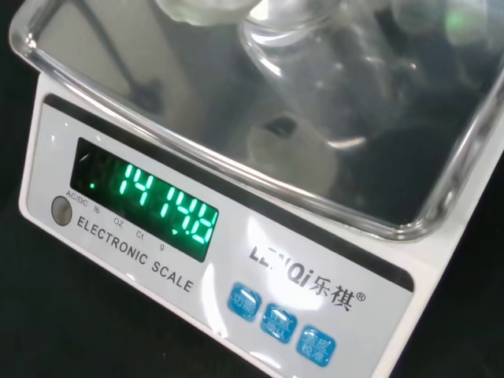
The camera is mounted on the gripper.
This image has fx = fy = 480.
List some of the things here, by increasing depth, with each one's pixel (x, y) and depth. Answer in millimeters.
white electronic scale: [297, 186], 155 mm
clear glass object: [331, 62], 168 mm

